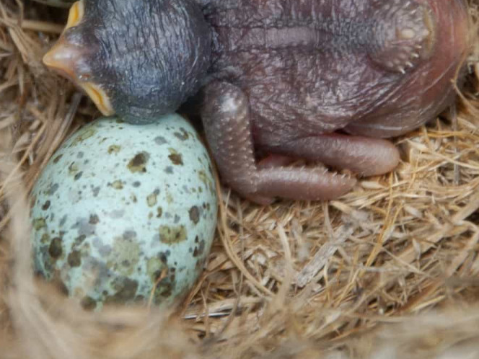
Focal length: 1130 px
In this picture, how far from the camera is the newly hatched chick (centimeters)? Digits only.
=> 11.0
